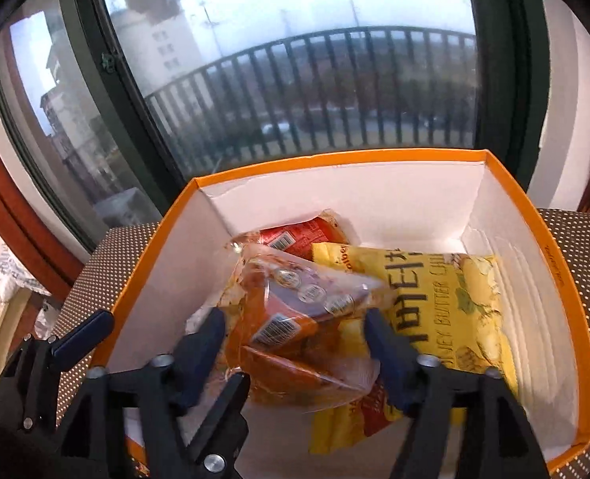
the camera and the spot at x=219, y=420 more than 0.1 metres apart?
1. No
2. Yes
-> 1
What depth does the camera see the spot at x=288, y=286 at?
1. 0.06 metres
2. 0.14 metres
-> 2
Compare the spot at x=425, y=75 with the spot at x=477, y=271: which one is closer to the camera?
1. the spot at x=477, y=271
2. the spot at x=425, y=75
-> 1
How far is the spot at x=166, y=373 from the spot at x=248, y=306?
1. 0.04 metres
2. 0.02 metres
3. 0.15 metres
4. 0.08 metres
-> 4
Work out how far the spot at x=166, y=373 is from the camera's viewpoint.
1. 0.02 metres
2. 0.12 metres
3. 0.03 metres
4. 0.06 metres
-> 4
